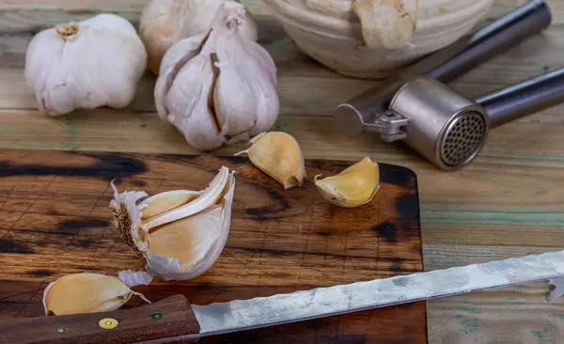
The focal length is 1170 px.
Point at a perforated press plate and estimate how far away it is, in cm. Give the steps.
Location: (462, 138)
Endpoints: (446, 164), (479, 114)
Size in pixels = sqrt((479 - 446)^2 + (164 - 114)^2) = 60 px
True size ≈ 2.8 cm
Distance from the camera = focal length * true size / size in pixels = 1170 * 2.8 / 60 = 54.6 cm
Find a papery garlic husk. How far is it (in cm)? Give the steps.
Location: (177, 226)
Endpoints: (121, 237), (230, 216)
Size in pixels = sqrt((230 - 121)^2 + (237 - 216)^2) = 111 px
True size ≈ 4.4 cm
Distance from the camera = focal length * true size / size in pixels = 1170 * 4.4 / 111 = 46.4 cm
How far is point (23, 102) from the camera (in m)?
0.609
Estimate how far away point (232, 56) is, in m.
0.552
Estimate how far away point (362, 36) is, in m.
0.575
